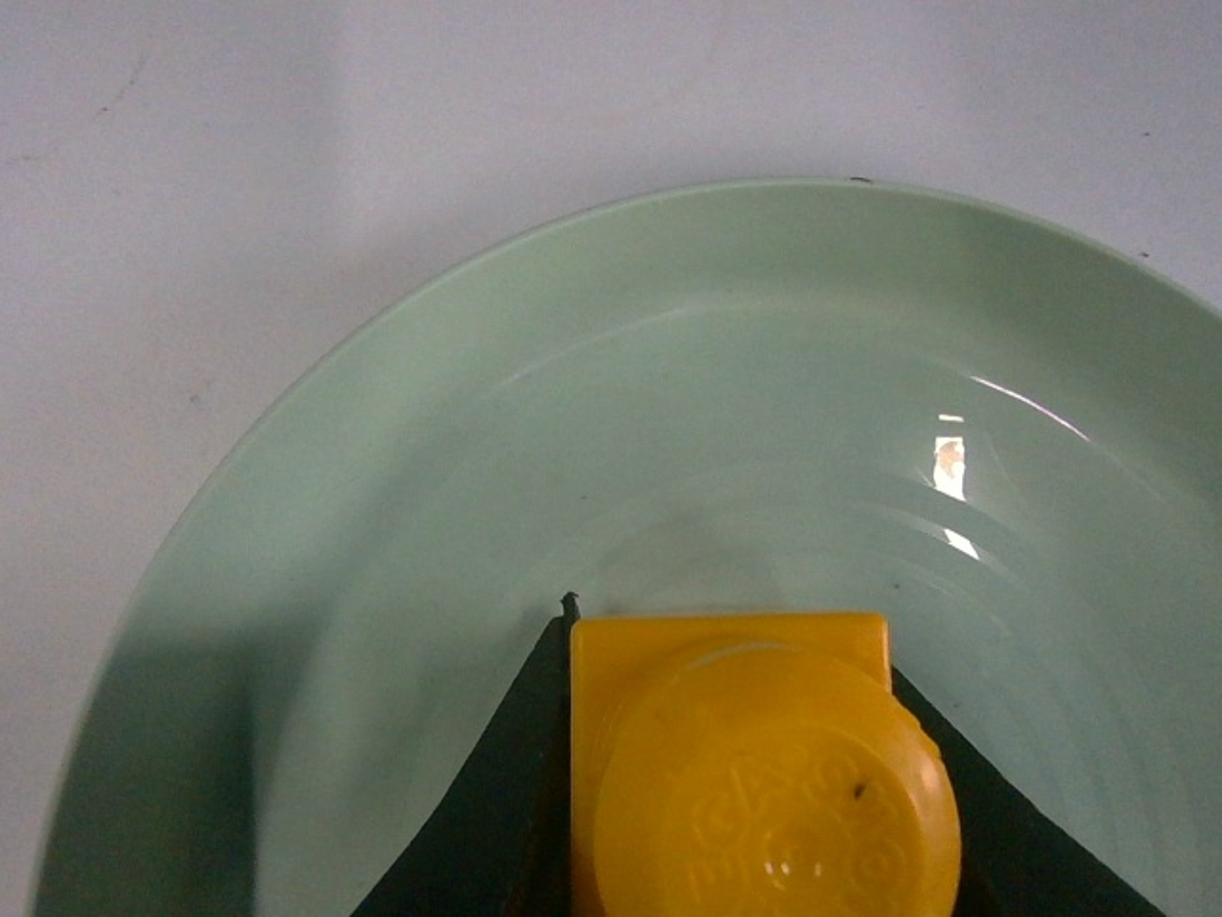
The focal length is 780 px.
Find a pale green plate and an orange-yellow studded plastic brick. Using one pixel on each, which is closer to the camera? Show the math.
Pale green plate: at (684, 400), depth ≈ 10.9 cm
Orange-yellow studded plastic brick: at (757, 778), depth ≈ 6.1 cm
Comparison: 6.1 < 10.9
Closer: orange-yellow studded plastic brick
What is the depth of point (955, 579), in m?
0.109
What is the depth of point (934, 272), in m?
0.107
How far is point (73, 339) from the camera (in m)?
0.117
